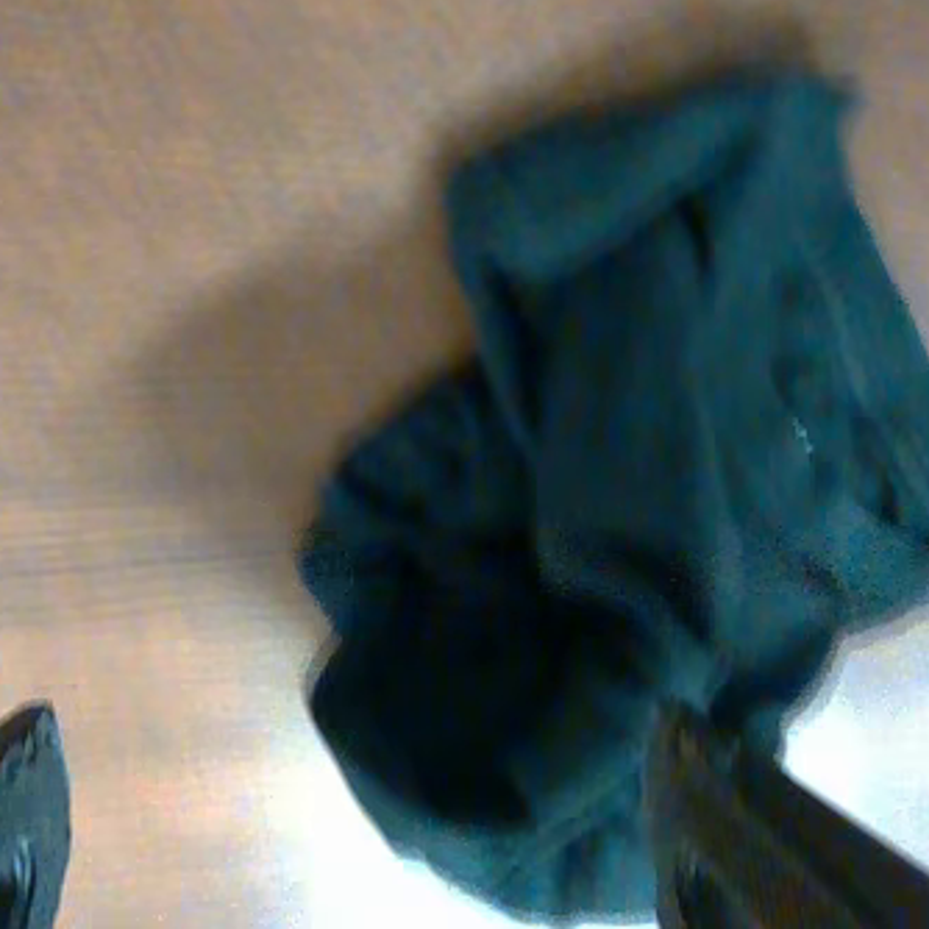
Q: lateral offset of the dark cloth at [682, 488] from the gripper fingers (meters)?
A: Right 0.069m.
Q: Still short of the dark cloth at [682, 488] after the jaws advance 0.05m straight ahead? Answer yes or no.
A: Yes.
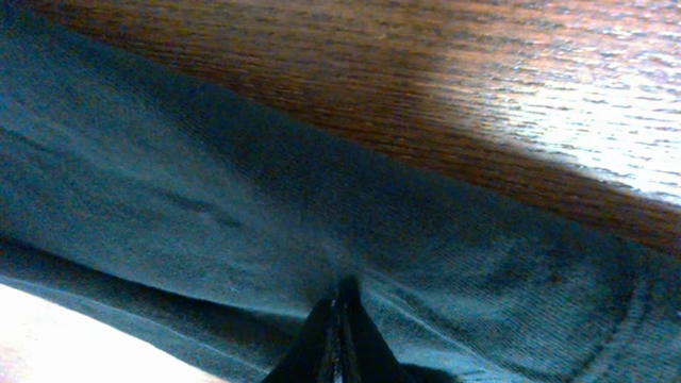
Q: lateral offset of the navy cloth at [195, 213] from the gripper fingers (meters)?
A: Left 0.038m.
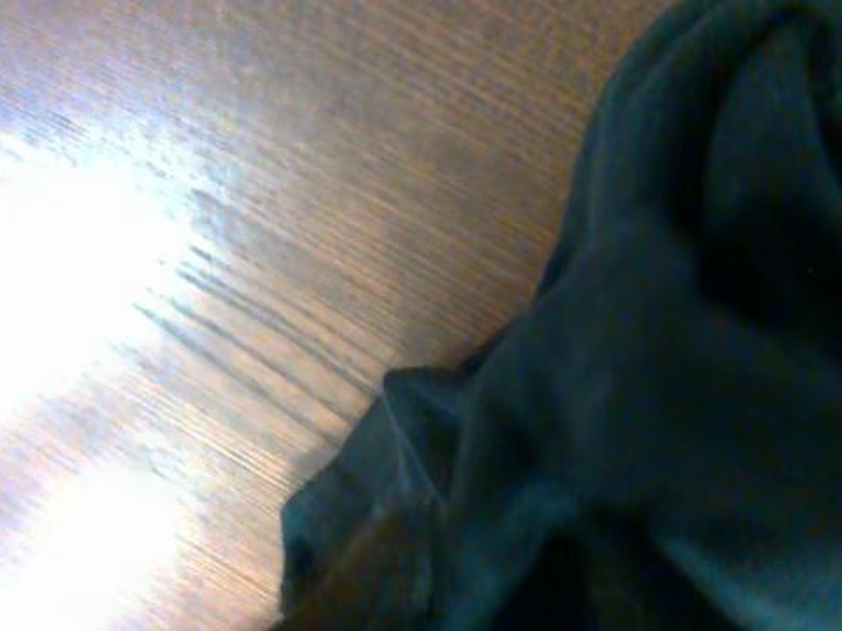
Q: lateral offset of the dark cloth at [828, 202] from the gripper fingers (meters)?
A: Right 0.054m.
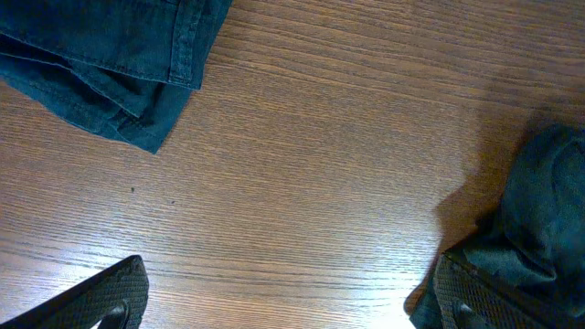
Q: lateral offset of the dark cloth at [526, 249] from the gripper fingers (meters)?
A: Right 0.170m.
